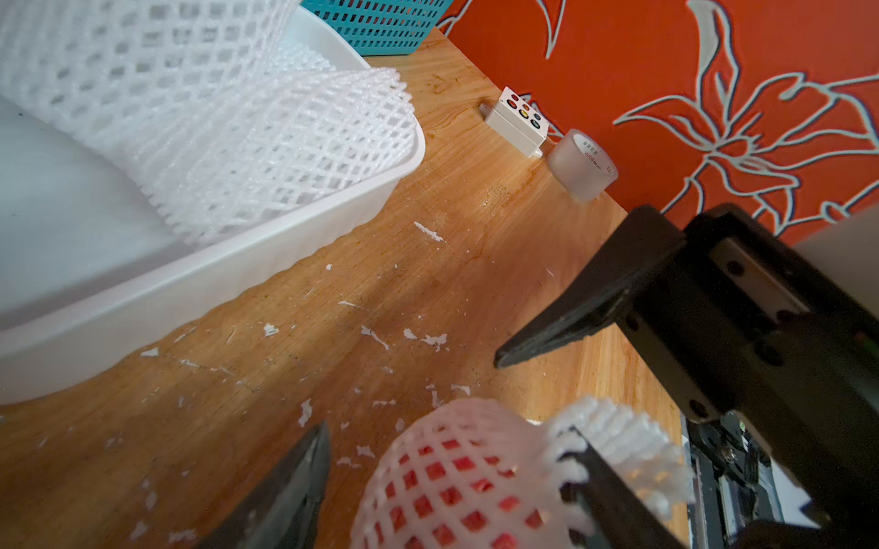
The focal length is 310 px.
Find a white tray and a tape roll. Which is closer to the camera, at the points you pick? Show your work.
White tray: at (105, 305), depth: about 8.5 cm
Tape roll: at (581, 164), depth: about 42.8 cm
Compare the depths: 8.5 < 42.8
Closer: white tray
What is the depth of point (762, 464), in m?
0.33
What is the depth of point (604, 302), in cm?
13.0
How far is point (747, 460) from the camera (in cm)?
31.1
